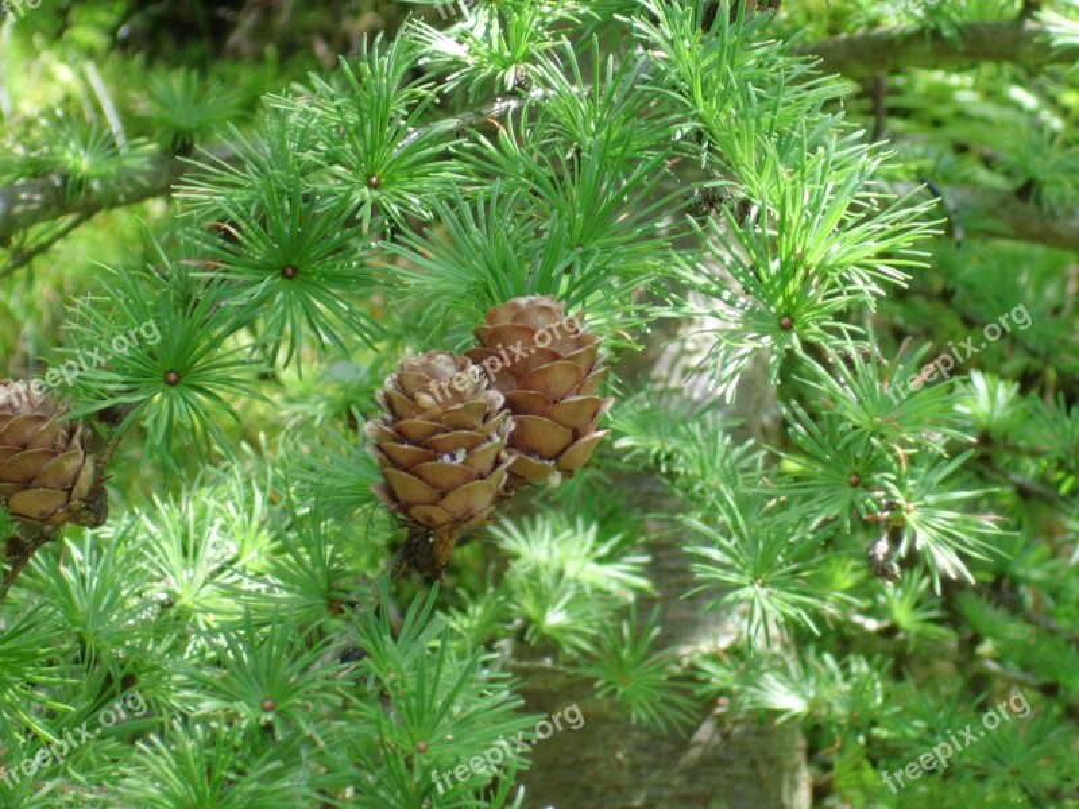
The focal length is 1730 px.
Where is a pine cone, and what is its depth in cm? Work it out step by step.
Pixel: (440, 451)
Endpoints: (440, 351), (440, 575)
Size in pixels = 575 - 351 = 224 px
True size ≈ 3.5 cm
Depth = focal length · true size / size in pixels = 1730 · 3.5 / 224 = 27.0 cm
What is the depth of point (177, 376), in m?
0.293
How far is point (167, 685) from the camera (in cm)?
32.8
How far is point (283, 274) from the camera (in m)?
0.299
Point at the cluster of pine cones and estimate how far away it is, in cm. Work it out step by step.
Pixel: (486, 422)
Endpoints: (397, 511), (580, 322)
Size in pixels = √((580 - 397)² + (511 - 322)²) = 263 px
True size ≈ 4.1 cm
Depth = focal length · true size / size in pixels = 1730 · 4.1 / 263 = 27.0 cm
